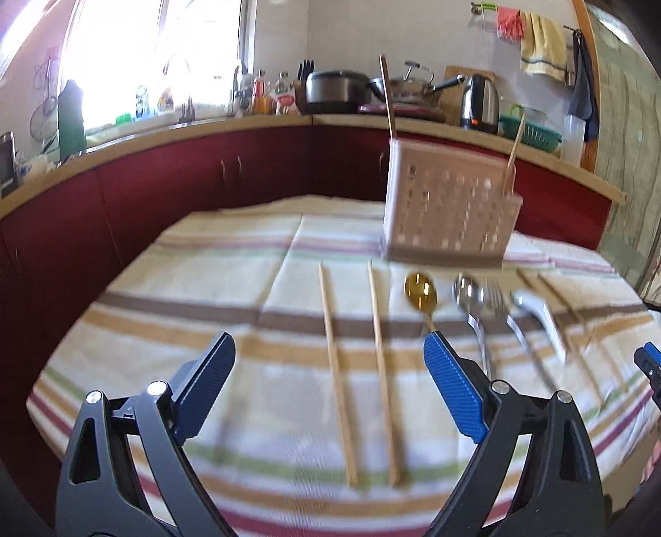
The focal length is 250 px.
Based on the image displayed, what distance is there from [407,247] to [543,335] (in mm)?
204

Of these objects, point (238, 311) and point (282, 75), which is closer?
point (238, 311)

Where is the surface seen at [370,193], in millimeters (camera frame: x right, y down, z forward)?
(146, -268, 893)

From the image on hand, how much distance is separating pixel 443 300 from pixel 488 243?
117 millimetres

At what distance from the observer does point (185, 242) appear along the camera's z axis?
1.160 feet

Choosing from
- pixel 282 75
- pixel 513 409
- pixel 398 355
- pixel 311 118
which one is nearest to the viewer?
pixel 513 409

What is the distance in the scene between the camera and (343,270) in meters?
0.300

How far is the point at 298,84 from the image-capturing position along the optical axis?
3.547 ft

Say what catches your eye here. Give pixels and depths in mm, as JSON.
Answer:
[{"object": "silver spoon", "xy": [469, 295], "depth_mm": 242}, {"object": "white spoon", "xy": [537, 314], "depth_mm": 215}, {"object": "gold spoon", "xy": [420, 291], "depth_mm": 245}, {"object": "beige utensil basket", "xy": [448, 210], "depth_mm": 272}, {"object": "striped cloth", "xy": [231, 289], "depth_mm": 262}]

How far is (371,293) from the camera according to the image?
26.5cm

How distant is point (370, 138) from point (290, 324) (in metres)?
0.772

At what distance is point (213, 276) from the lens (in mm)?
282

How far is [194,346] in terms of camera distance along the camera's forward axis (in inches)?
7.62

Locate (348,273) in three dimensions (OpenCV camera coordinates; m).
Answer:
(0.022, 0.008, 0.297)

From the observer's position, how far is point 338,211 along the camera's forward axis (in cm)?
49.6

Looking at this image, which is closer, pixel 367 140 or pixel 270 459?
pixel 270 459

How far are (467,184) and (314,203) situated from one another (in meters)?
0.357

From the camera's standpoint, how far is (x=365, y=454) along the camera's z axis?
128mm
